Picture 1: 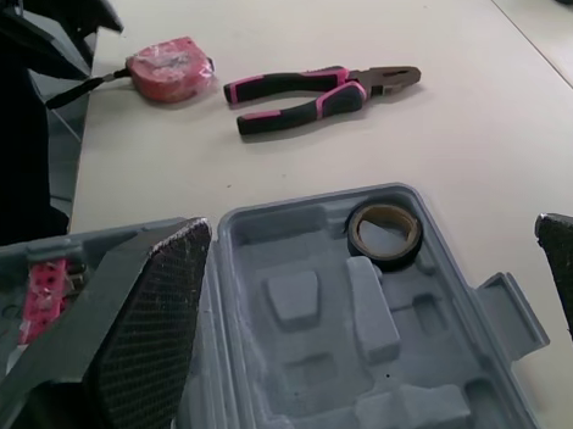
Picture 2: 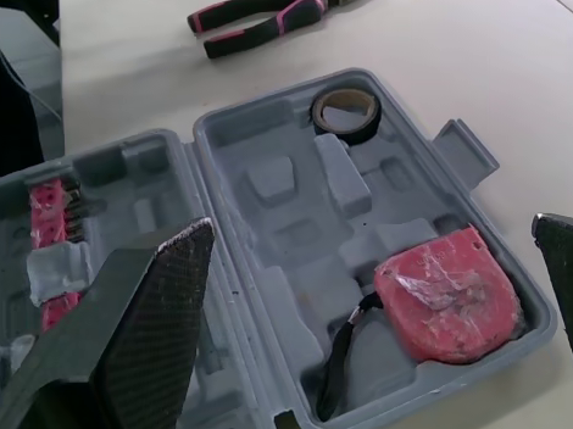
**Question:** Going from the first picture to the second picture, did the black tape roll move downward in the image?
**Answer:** no

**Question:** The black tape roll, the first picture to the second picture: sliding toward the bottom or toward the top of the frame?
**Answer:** toward the top

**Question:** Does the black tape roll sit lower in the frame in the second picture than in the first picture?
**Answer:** no

